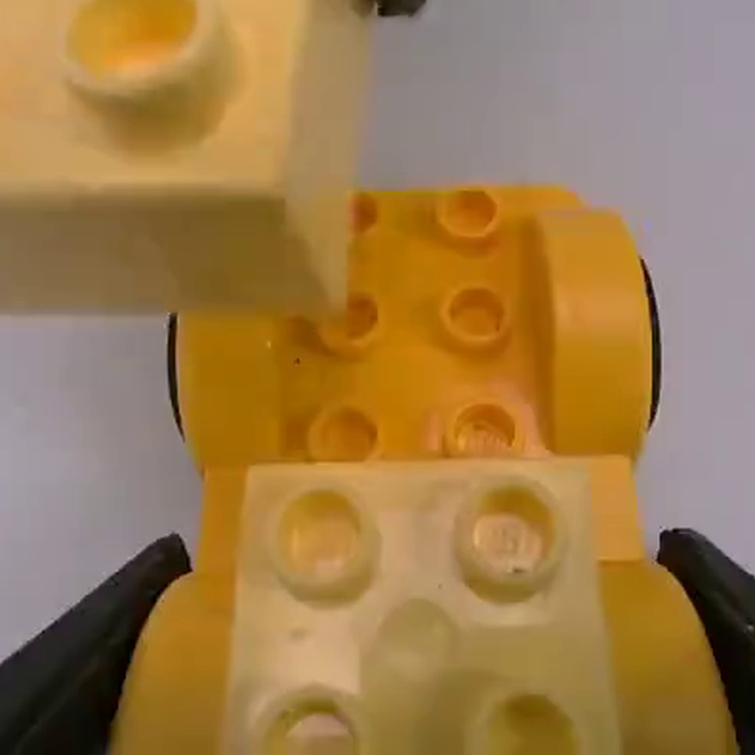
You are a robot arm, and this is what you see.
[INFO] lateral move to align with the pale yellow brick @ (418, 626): left by 0.1 cm
